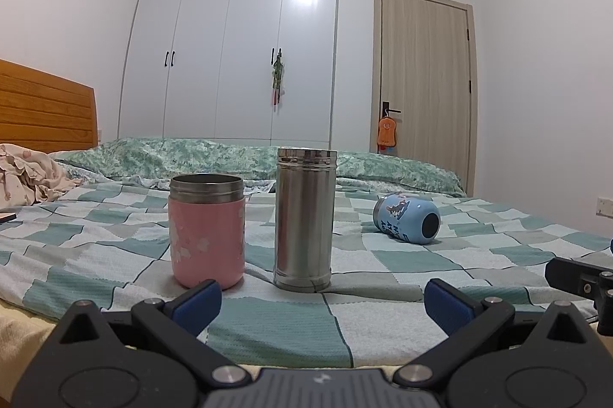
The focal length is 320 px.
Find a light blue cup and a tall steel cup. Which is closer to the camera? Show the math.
Light blue cup: at (406, 218), depth ≈ 54.0 cm
Tall steel cup: at (305, 217), depth ≈ 31.6 cm
Depths: 31.6 < 54.0
Closer to the camera: tall steel cup
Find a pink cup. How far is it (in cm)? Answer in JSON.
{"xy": [206, 231], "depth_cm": 28.3}
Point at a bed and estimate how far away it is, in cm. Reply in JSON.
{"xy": [474, 259], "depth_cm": 42.9}
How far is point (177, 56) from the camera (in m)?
2.117
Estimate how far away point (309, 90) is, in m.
2.255
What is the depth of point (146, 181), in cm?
97.5
